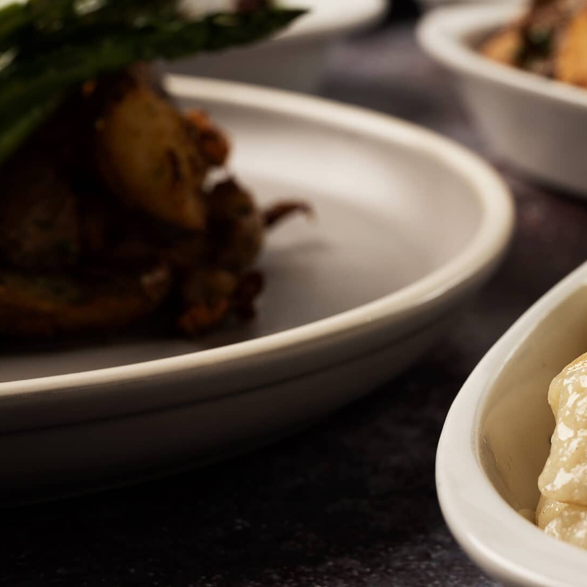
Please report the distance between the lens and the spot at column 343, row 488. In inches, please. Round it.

approximately 15 inches

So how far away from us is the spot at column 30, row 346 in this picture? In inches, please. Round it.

approximately 16 inches

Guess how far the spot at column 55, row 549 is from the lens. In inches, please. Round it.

approximately 14 inches

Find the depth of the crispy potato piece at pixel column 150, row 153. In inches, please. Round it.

approximately 17 inches

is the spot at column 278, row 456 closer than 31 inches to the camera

yes

